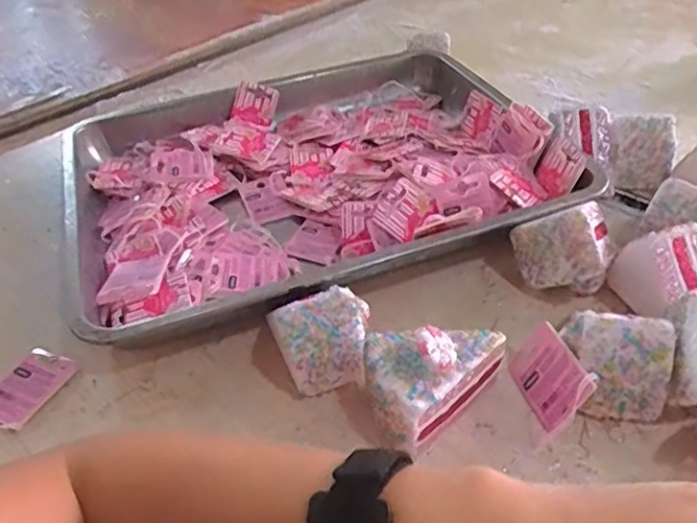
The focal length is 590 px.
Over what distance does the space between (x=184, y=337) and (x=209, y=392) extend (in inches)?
2.07

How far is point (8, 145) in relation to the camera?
0.79m

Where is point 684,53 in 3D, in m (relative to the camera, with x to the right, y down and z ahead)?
(0.456, -0.283, 0.794)

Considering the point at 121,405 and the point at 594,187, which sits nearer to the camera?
the point at 121,405

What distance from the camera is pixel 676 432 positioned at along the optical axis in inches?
14.24

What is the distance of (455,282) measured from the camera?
0.48 m

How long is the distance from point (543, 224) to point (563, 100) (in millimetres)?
358

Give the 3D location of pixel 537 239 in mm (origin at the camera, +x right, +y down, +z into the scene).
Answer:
(141, -17, 439)

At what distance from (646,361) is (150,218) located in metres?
0.41

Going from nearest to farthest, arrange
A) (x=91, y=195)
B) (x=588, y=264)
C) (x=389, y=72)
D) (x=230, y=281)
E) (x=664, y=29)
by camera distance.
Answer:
(x=588, y=264), (x=230, y=281), (x=91, y=195), (x=389, y=72), (x=664, y=29)

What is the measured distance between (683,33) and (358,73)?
0.50m

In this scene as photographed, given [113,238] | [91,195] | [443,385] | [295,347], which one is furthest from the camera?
[91,195]

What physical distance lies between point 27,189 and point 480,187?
51.5 centimetres

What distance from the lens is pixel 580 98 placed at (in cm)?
72.1

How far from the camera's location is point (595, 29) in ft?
2.81

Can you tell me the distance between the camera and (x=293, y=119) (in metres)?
0.66

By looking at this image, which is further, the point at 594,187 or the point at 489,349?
the point at 594,187

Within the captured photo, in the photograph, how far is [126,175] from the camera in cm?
60.9

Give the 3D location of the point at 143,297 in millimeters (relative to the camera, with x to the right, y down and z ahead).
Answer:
(-155, 28, 448)

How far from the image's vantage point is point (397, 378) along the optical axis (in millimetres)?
344

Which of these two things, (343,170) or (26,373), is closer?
(26,373)

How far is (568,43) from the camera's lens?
82.7 centimetres

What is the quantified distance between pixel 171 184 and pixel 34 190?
0.20m
